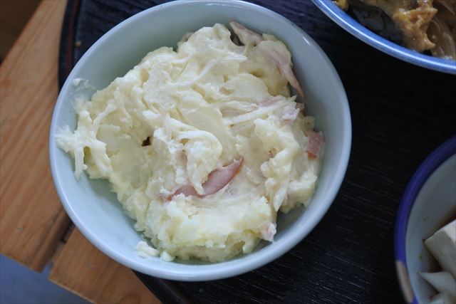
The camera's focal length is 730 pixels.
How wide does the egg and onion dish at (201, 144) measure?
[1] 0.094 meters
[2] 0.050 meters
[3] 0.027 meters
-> [1]
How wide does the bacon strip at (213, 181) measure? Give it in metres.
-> 0.007 meters
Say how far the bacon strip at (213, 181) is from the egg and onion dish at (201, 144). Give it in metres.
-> 0.015 meters
